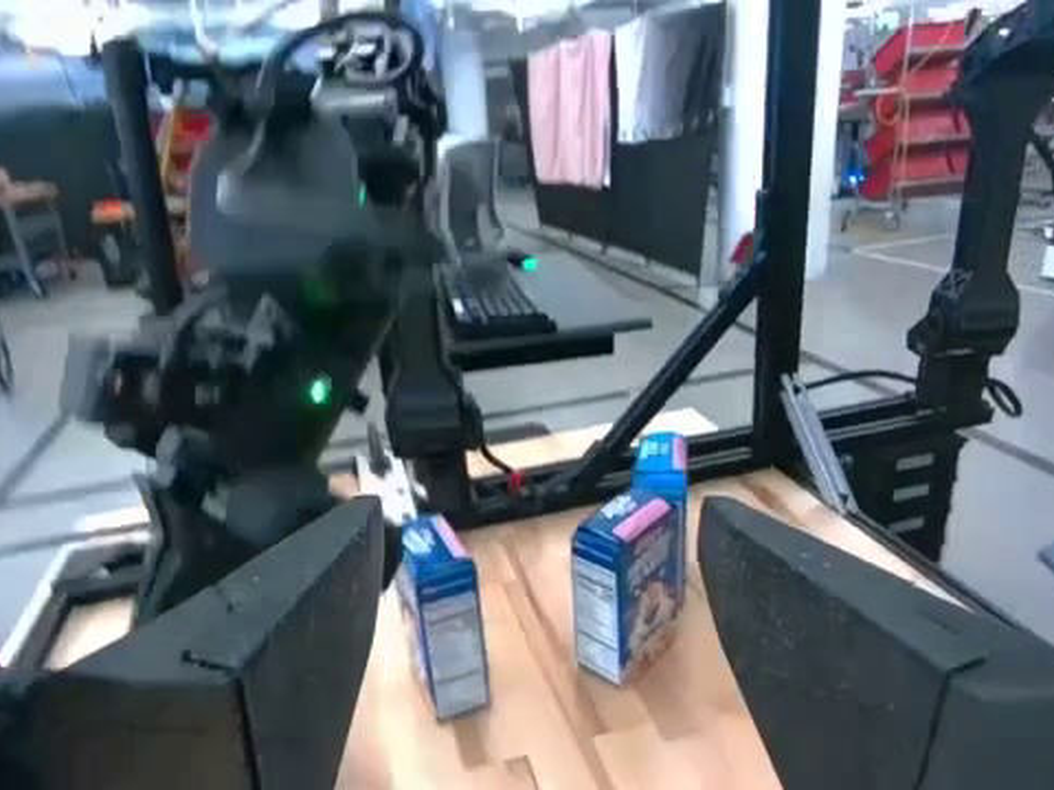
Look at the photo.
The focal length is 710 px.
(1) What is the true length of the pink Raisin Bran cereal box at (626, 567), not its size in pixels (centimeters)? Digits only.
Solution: 13.0
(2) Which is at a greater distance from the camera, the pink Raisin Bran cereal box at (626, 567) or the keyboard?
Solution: keyboard
